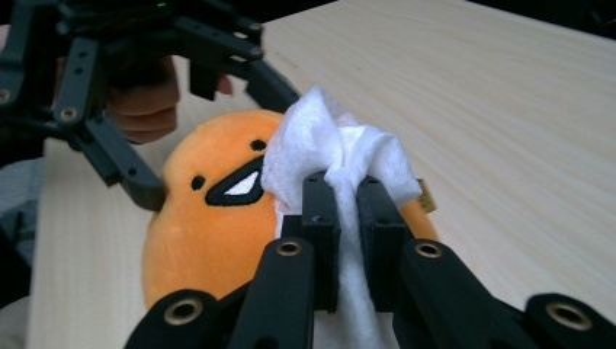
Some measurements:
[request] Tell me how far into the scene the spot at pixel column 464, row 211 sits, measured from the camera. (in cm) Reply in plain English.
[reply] Relative to the camera, the spot at pixel column 464, row 211 sits at a depth of 21.7 cm.
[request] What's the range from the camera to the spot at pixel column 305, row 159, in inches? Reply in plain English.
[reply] The spot at pixel column 305, row 159 appears at a camera distance of 3.8 in.
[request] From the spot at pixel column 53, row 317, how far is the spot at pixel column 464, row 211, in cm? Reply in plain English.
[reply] From the spot at pixel column 53, row 317 to the spot at pixel column 464, row 211 it is 27.4 cm.
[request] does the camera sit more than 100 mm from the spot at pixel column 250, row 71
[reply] Yes.
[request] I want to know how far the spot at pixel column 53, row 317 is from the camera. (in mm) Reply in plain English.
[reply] From the viewpoint of this photo, the spot at pixel column 53, row 317 is 194 mm away.
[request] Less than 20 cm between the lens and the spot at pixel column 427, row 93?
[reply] No.
